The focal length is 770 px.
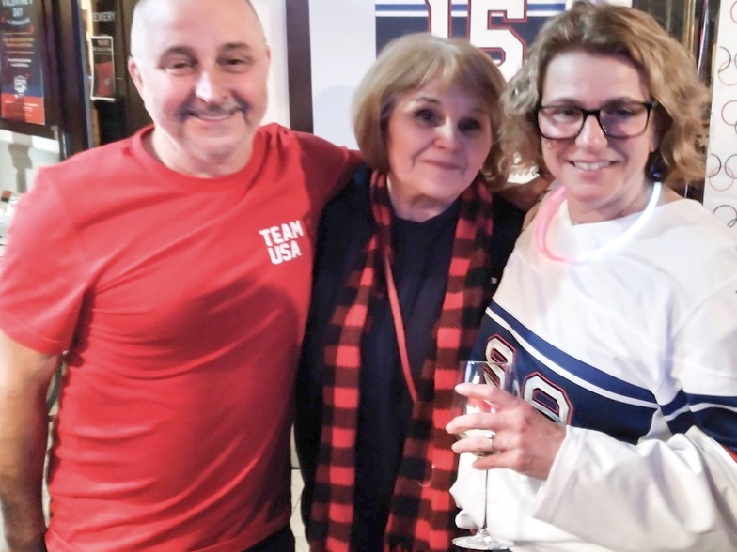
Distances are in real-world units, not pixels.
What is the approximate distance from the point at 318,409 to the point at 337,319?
0.18 meters

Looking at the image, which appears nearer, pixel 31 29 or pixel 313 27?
pixel 313 27

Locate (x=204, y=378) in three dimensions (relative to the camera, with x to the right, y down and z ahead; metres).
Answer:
(-0.25, 0.16, 1.23)

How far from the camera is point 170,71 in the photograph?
1209mm

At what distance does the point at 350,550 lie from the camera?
132 cm

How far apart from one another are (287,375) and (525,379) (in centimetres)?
41

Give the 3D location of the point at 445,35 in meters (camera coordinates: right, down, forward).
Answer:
(0.26, -0.82, 2.60)

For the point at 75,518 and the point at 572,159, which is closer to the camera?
the point at 572,159

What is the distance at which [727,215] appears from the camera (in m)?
2.48

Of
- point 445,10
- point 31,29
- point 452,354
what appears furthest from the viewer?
point 31,29

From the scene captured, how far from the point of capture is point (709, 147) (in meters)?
2.44

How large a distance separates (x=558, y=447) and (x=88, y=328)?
74 cm

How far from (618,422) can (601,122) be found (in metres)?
0.42

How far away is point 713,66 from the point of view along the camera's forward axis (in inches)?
95.4

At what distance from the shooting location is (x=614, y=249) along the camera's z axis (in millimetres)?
1068

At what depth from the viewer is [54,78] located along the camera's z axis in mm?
4573

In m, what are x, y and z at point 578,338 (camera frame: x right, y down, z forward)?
(0.29, 0.09, 1.05)

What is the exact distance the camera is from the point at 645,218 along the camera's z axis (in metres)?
1.07

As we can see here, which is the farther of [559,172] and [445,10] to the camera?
[445,10]

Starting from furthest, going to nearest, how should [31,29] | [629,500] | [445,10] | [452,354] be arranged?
[31,29], [445,10], [452,354], [629,500]

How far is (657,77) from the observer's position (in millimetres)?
1053

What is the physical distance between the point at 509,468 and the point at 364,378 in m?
0.34

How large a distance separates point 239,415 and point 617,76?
0.78 meters
